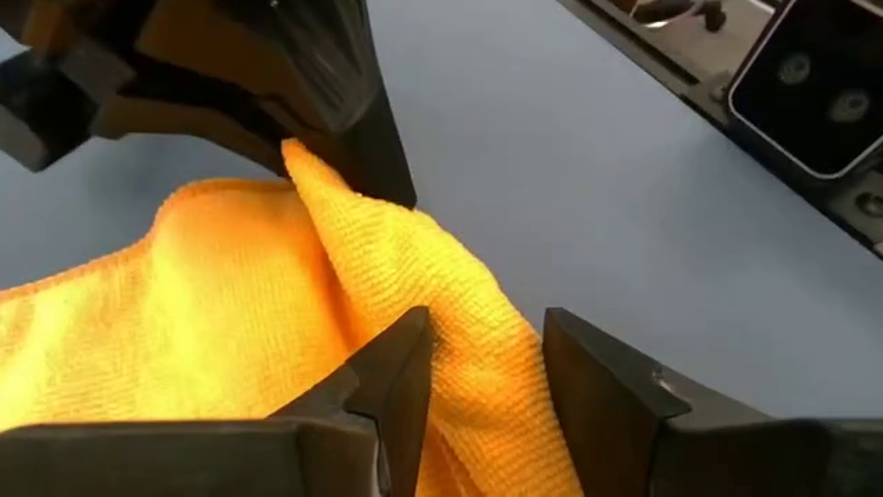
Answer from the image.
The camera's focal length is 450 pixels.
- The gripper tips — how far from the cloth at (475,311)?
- The gap is 7 millimeters.
